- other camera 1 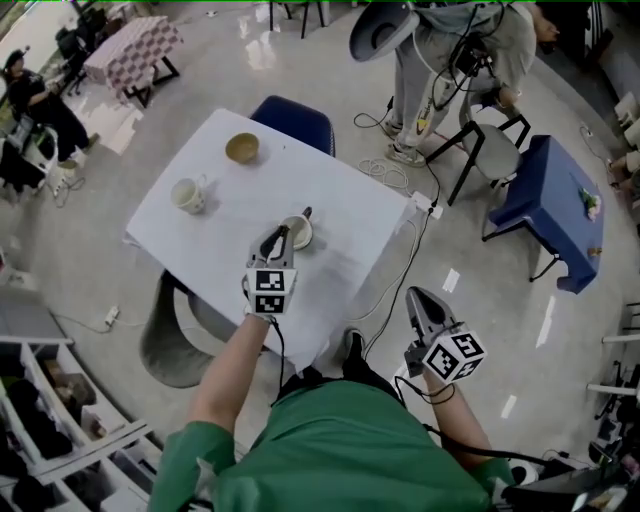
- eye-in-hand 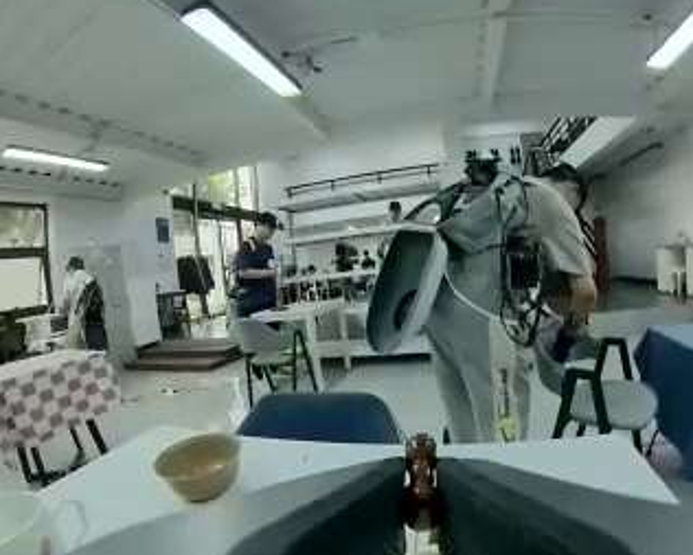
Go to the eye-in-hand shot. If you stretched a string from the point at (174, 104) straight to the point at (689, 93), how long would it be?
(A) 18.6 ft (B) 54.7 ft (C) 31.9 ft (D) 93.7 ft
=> (A) 18.6 ft
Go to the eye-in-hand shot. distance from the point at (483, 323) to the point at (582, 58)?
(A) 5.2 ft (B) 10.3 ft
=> (B) 10.3 ft
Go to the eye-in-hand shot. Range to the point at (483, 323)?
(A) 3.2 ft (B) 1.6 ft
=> (A) 3.2 ft
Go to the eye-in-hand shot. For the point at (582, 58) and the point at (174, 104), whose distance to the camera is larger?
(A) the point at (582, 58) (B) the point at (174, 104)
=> (B) the point at (174, 104)
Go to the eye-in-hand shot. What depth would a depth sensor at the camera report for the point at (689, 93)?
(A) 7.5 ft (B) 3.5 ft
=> (A) 7.5 ft
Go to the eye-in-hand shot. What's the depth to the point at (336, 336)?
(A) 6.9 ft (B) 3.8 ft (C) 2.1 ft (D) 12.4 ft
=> (D) 12.4 ft
